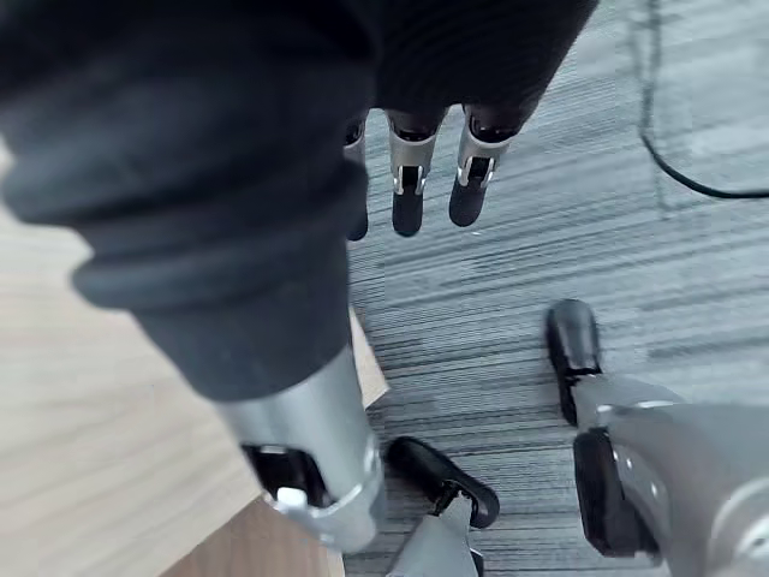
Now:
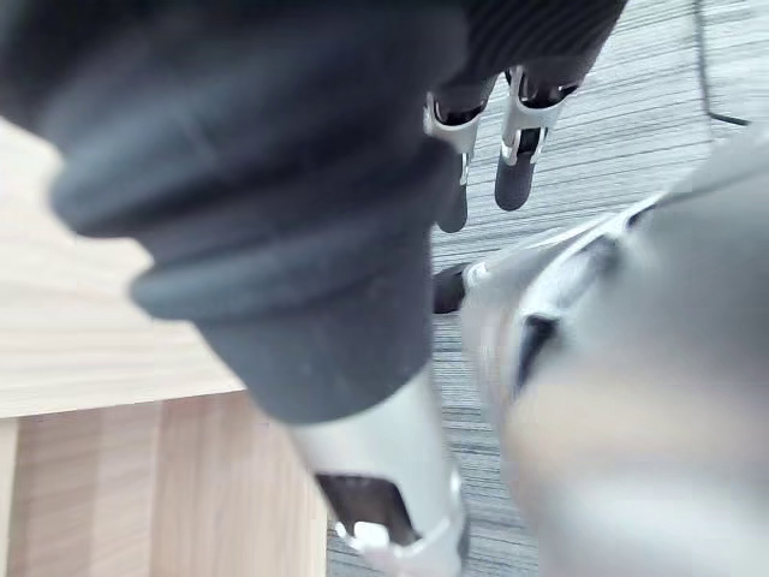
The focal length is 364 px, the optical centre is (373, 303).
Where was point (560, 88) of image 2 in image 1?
moved
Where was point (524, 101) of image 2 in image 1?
moved
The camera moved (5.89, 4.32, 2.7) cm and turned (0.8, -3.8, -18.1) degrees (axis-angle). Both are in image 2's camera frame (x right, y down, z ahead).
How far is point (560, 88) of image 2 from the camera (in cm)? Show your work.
Match in image 1: it moved, so can't triangulate
Depth by eye ≈ 11.5 cm
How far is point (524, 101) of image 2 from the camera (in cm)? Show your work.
Match in image 1: it moved, so can't triangulate
Depth by eye ≈ 12.7 cm
